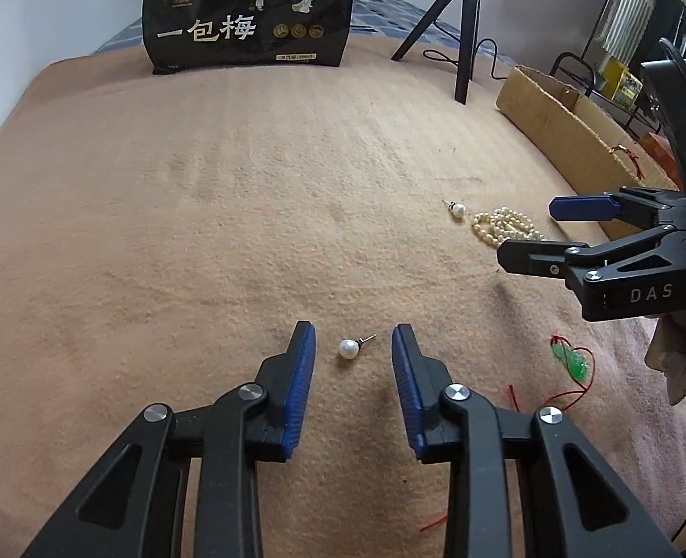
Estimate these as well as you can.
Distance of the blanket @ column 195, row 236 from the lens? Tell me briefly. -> The depth is 6.0 inches.
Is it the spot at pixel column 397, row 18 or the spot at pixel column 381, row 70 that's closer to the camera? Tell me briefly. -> It's the spot at pixel column 381, row 70.
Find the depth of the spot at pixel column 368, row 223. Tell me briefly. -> That's 6.9 inches.
